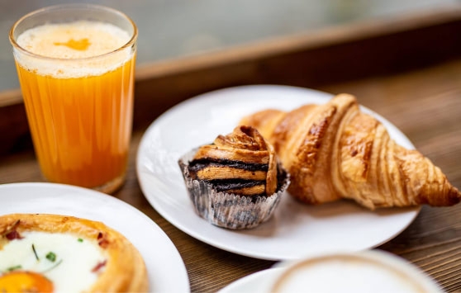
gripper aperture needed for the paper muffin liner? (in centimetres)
5.7 cm
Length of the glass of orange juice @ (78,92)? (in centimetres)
12.2 cm
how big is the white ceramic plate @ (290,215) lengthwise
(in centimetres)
17.8 cm
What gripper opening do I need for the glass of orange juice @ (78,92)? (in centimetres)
7.3 cm
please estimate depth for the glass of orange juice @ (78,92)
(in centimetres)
56.6 cm
